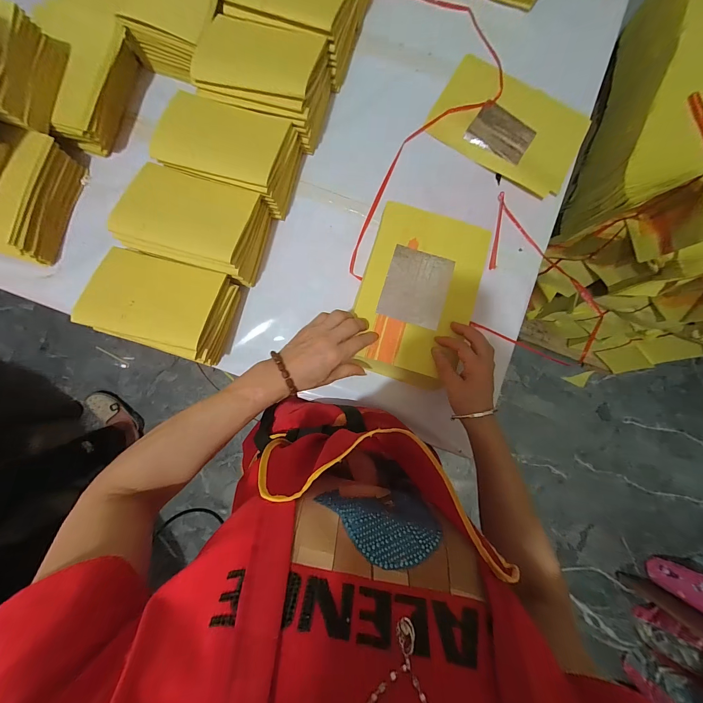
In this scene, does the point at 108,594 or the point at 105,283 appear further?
the point at 105,283

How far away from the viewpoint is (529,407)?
1.428m

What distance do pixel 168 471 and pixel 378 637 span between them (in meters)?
0.242

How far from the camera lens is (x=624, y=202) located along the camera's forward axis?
494 millimetres

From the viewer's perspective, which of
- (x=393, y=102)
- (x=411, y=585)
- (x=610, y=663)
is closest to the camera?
(x=411, y=585)

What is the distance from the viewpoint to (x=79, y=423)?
4.416ft

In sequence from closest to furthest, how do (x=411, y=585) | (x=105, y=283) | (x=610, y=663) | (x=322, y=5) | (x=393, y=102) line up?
(x=411, y=585) → (x=105, y=283) → (x=322, y=5) → (x=393, y=102) → (x=610, y=663)

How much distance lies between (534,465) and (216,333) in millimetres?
1521

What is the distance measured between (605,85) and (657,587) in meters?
1.908

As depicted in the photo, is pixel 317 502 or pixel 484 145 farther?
pixel 484 145

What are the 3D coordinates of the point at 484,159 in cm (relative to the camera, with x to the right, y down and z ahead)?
(21.9, -31.6, 50.5)

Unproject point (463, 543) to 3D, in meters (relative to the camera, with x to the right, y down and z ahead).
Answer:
(0.078, 0.135, 0.215)

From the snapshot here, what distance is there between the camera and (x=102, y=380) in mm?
1354

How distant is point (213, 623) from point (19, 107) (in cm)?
62.3

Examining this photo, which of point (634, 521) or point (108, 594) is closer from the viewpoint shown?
point (108, 594)

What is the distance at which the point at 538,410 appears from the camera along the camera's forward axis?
1.415m

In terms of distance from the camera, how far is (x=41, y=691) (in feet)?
0.475

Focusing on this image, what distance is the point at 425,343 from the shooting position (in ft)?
1.408

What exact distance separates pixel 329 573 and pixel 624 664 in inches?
83.31

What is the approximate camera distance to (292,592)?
17.1 centimetres

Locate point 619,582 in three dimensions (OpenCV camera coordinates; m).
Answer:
(1.220, 1.049, 1.397)

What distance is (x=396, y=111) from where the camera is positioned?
550 millimetres

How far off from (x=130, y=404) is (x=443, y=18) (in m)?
1.626
